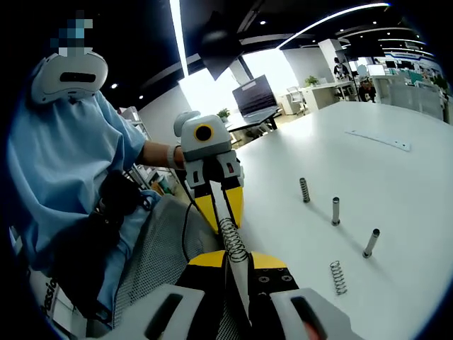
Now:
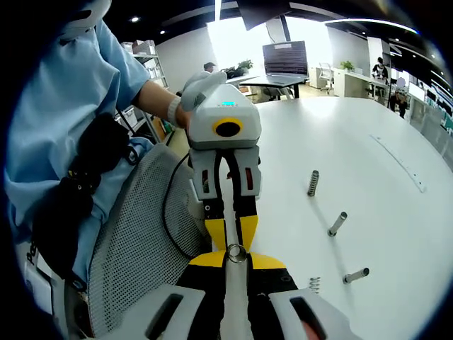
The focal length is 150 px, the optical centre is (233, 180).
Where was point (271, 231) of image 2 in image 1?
[281, 240]
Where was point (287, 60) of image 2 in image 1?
[256, 98]
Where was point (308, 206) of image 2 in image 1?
[307, 210]
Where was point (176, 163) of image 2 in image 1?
[185, 209]
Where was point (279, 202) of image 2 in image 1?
[281, 216]
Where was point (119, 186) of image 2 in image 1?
[139, 228]
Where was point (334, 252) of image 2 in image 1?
[343, 236]
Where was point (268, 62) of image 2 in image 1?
[241, 105]
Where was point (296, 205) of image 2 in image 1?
[296, 213]
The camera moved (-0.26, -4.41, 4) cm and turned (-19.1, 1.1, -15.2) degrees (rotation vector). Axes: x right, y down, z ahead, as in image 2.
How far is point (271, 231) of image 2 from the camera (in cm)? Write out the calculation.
In image 1: (281, 240)
Lens distortion: too large to triangulate
Depth ≈ 23.7 cm
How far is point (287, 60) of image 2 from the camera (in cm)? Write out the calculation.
In image 1: (256, 98)
Lens distortion: too large to triangulate
Depth ≈ 65.7 cm
